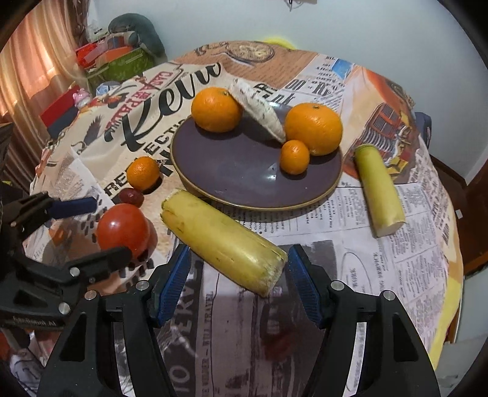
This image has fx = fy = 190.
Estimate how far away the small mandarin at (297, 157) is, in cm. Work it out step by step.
True size: about 2.9 cm
Opposite edges: (279, 157), (310, 157)
Size in pixels = 310 - 279 = 31 px
Depth = focal length * true size / size in pixels = 190 * 2.9 / 31 = 17.8 cm
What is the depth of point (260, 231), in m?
0.156
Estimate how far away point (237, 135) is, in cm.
22.4
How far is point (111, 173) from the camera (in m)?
0.209
